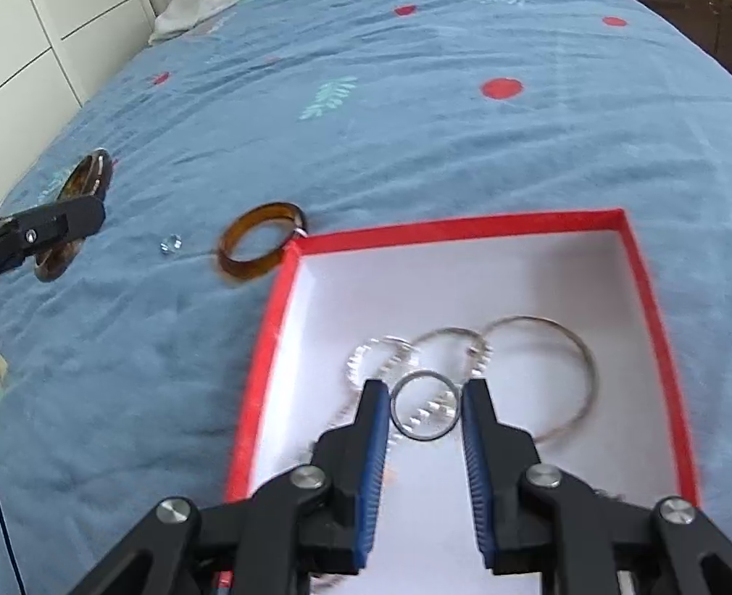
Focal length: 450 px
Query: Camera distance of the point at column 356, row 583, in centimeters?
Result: roughly 18.1cm
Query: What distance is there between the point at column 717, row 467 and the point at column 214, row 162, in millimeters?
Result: roughly 502mm
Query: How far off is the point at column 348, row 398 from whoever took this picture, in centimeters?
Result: roughly 24.3cm
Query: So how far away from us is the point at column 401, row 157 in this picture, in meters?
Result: roughly 0.363m
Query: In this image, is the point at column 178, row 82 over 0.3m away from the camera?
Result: yes
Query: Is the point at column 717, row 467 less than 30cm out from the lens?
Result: yes
